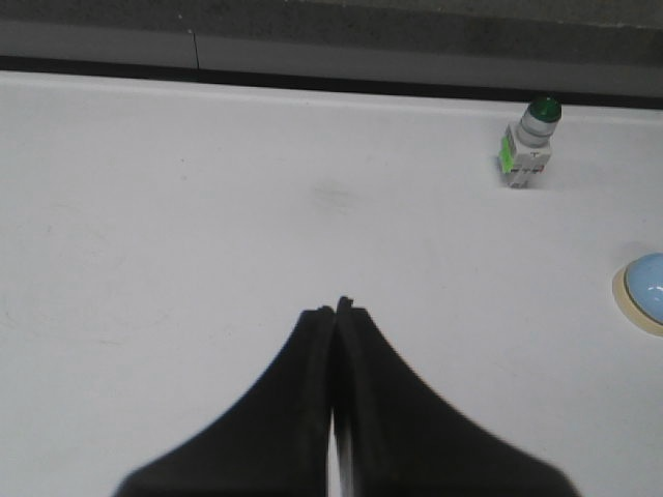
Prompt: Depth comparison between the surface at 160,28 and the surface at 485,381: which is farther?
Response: The surface at 160,28.

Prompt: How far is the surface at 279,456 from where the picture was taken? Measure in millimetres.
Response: About 58 mm.

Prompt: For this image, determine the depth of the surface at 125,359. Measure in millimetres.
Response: About 325 mm.

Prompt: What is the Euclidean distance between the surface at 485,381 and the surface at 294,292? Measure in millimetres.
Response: About 145 mm.

